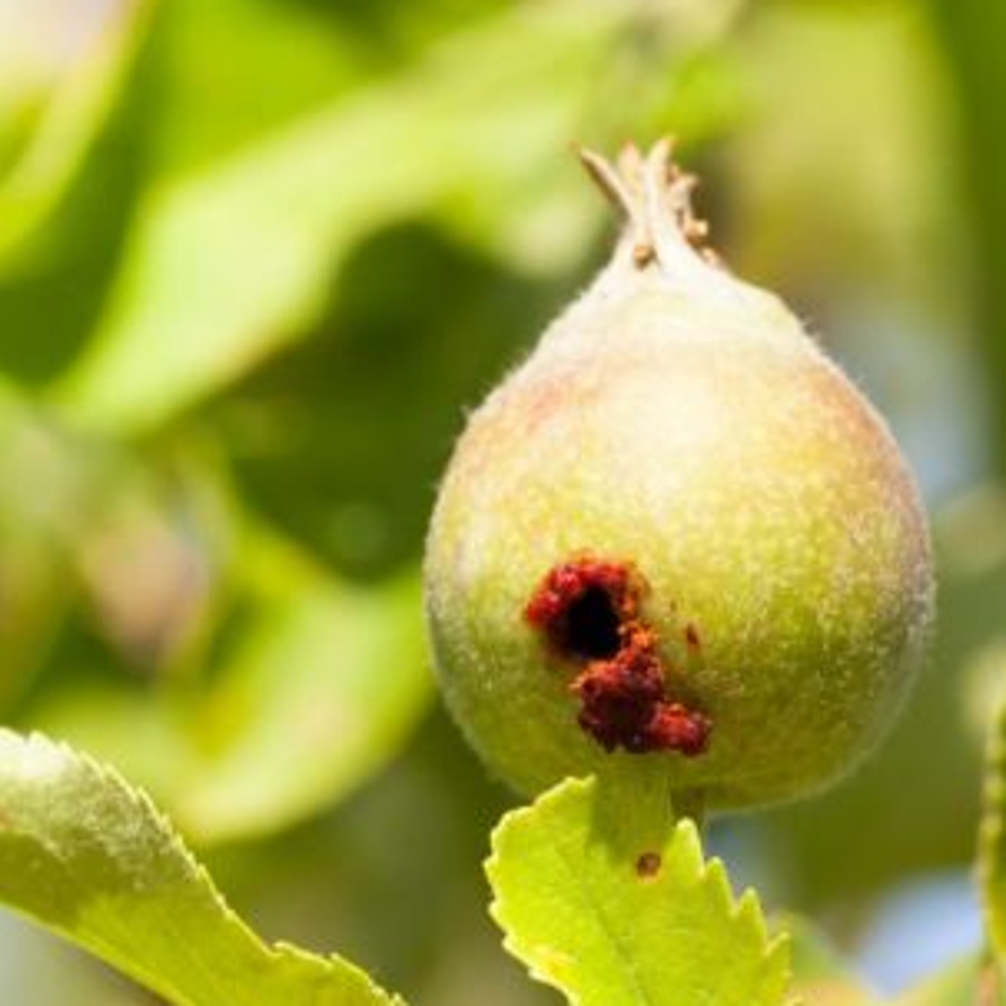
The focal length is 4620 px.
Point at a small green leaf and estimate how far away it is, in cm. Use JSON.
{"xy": [161, 937], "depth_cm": 22.2}
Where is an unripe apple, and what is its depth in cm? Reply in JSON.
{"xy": [678, 536], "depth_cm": 21.7}
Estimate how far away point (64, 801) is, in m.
0.22
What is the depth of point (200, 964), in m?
0.22
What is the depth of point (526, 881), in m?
0.22
